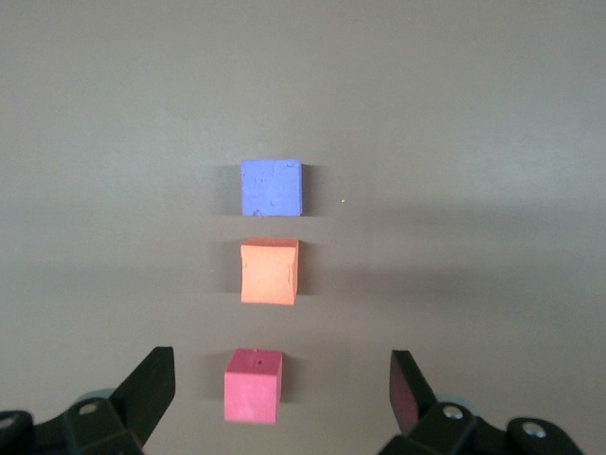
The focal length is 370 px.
Input: Tell me if the purple-blue cube near x=272, y=188 is nearer to the camera than 6 inches. Reply YES or NO.
Output: NO.
Input: is the orange block near x=270, y=272 closer than 30 inches to the camera
Reply YES or NO.
Output: YES.
Input: Pixel x=528, y=113 — depth? Answer in inches. Digits only.
Output: 16.6
Input: How far is pixel x=132, y=24 from where the picture was taken? Answer in inches. Digits only.
Output: 16.6
Input: Which is further off, pixel x=448, y=328 or pixel x=130, y=397?
Output: pixel x=448, y=328
Input: Tell me how far into the scene the red-pink cube near x=253, y=386 sits, measured from the camera. Answer in inches. Digits only.
Output: 16.4
Input: Given pixel x=356, y=74 and pixel x=416, y=373, return the one farther from the camera.
Output: pixel x=356, y=74
Input: From the camera, how far is pixel x=135, y=121? Answer in inches. Digits only.
Output: 17.2
